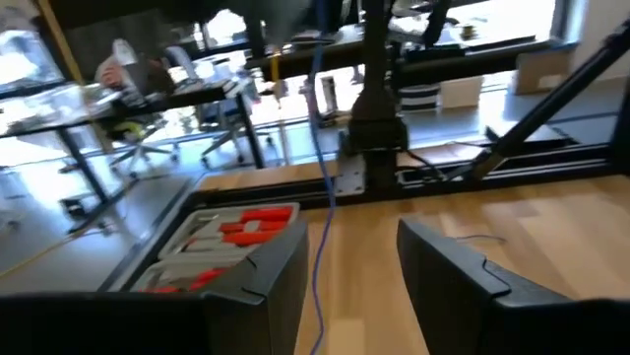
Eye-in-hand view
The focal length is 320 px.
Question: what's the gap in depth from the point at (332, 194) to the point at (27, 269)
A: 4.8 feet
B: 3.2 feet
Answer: A

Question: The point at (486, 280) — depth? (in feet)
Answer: 0.2 feet.

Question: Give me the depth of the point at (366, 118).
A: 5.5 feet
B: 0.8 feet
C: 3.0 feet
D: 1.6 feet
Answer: D

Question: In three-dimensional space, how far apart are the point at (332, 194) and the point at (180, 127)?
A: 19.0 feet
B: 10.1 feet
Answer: B

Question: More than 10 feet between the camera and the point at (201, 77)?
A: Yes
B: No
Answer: B

